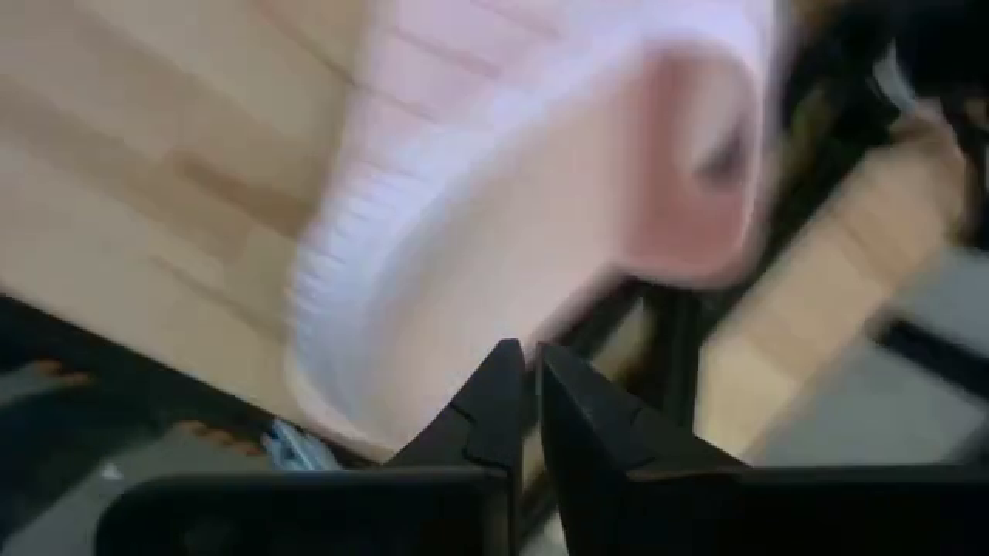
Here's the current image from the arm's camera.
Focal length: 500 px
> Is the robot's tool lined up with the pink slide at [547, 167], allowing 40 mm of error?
yes
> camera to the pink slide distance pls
Looks like 257 mm.
